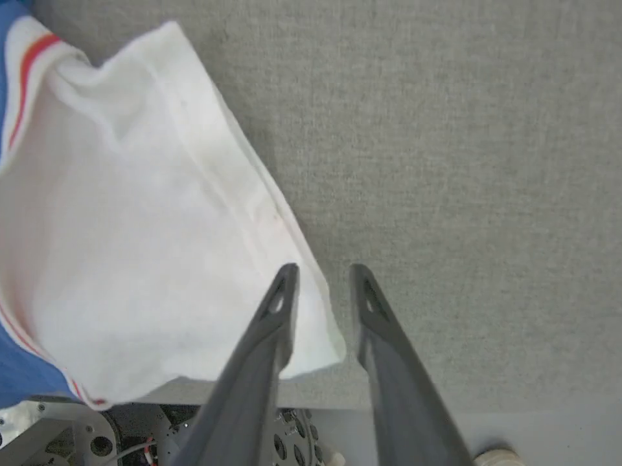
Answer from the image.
Relative to the camera, point (x=151, y=154) sits at a depth of 14.0 centimetres.
A string stretched from point (x=4, y=66) to point (x=151, y=154) would measure 5.5 centimetres.
The camera is separated from point (x=191, y=263) by 14.9 centimetres.
Looking at point (x=248, y=32) and point (x=4, y=66), what sits nearer the lens is point (x=4, y=66).
The camera is separated from point (x=328, y=51) by 14.6 centimetres.
Point (x=518, y=169) sits 14.5 centimetres from the camera.
The distance between the lens and point (x=216, y=210) is 14.4 centimetres.
